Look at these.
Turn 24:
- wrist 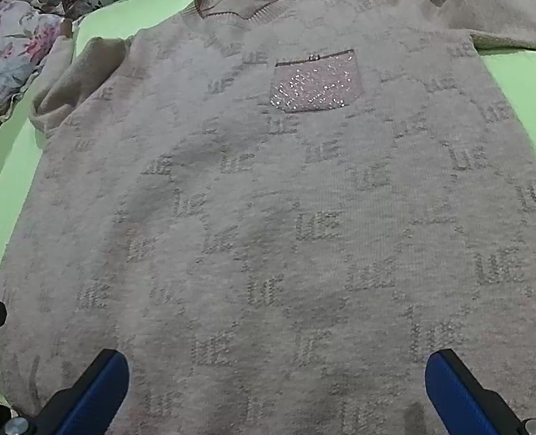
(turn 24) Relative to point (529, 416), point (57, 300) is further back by 5.7 inches.
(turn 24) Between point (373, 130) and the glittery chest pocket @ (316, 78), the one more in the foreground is point (373, 130).
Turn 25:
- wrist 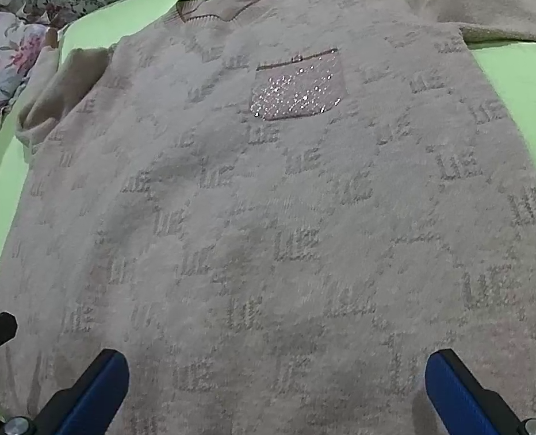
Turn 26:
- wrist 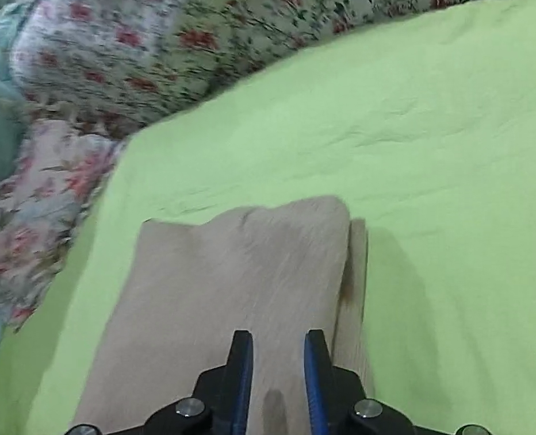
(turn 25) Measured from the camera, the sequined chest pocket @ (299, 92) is 11.0 inches away.
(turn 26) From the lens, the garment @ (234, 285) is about 8.7 inches away.
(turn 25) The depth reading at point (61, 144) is 14.1 inches.
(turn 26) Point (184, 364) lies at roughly 7.7 inches from the camera.
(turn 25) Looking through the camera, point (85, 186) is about 12.3 inches away.
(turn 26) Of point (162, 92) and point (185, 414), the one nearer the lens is point (185, 414).
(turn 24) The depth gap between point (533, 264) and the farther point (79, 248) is 5.2 inches.
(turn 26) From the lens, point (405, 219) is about 9.4 inches away.
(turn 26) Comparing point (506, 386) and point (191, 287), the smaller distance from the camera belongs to point (506, 386).
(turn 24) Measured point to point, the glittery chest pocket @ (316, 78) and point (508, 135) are 6.9 inches apart.
